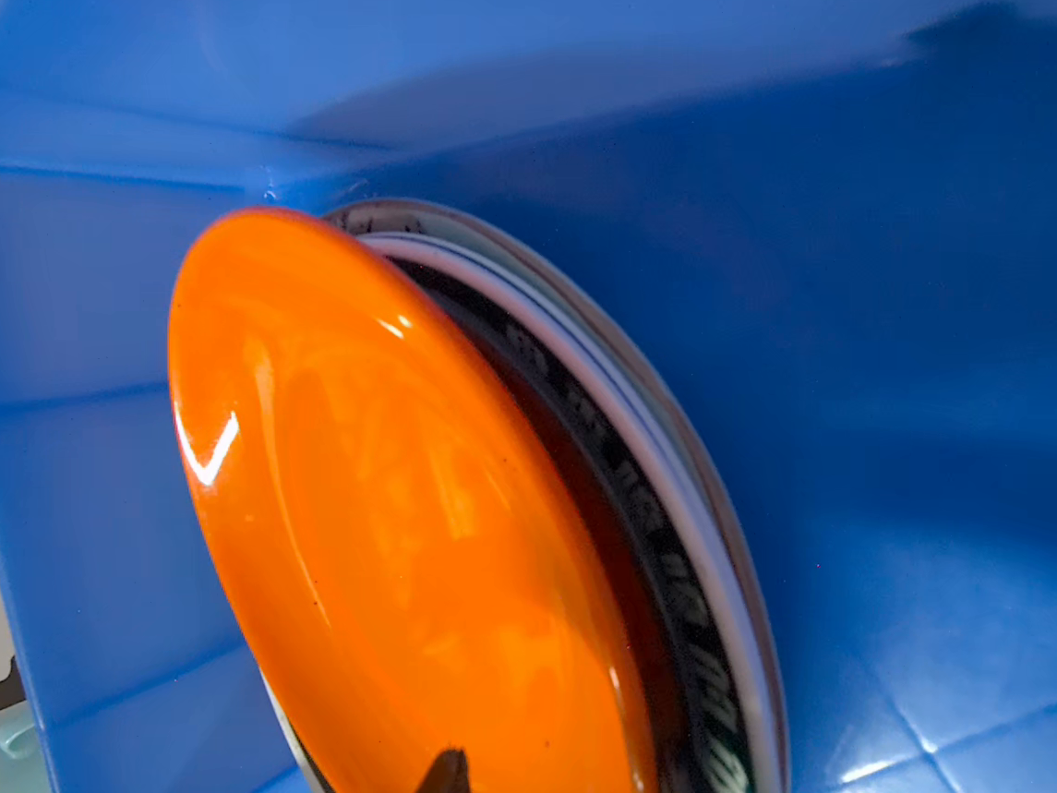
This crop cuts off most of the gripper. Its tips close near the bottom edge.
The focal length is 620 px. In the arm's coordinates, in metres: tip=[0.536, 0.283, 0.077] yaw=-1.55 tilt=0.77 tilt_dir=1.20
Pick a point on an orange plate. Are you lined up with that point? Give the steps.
Orange plate: pixel (414, 583)
Where the gripper would land if lowered straight down: (590, 748)
Gap right in the image ≈ -0.055 m
Gap up in the image ≈ 0.008 m
Image right, in the arm's axes = (cos(yaw), sin(yaw)) = (cos(-1.55), sin(-1.55)) = (0.021, -1.000)
Image up, in the arm's axes = (-sin(yaw), cos(yaw)) = (1.000, 0.021)
Move = gap right * image right + gap up * image up = -0.055 * (0.021, -1.000) + 0.008 * (1.000, 0.021) = (0.007, 0.055) m
New position = tip + move = (0.536, 0.283) + (0.007, 0.055) = (0.543, 0.338) m
Length of the move = sqrt(0.007^2 + 0.055^2) = 0.055 m
Lined up (within 0.02 m)? 0.055 >= 0.02, so no
